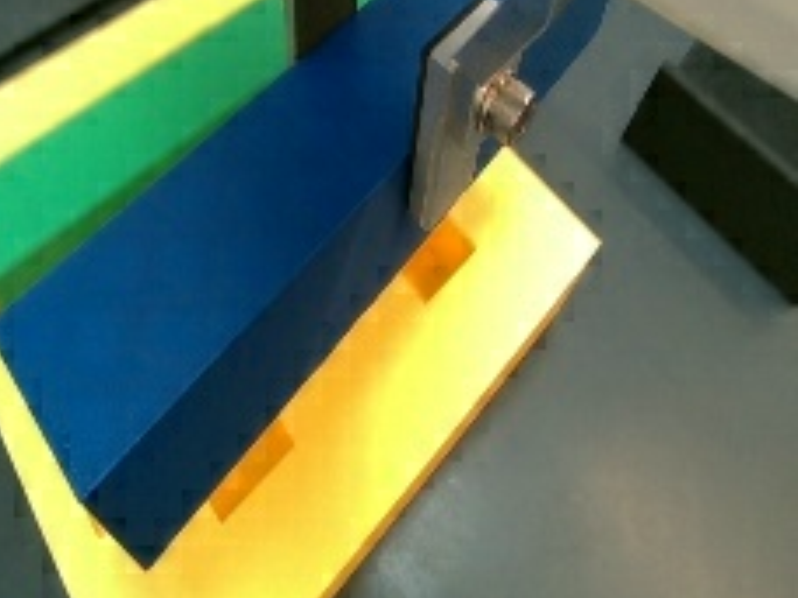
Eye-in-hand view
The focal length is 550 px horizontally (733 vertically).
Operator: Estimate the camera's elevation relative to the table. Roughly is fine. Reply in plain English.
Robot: The lens's height over the table is 25 centimeters.
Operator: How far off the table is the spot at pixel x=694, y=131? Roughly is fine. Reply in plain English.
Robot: Measured up from the table, the spot at pixel x=694, y=131 is at 3 centimeters.
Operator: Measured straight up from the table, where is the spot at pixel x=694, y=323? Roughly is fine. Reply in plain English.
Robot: Relative to the table, the height of the spot at pixel x=694, y=323 is 0 centimeters.
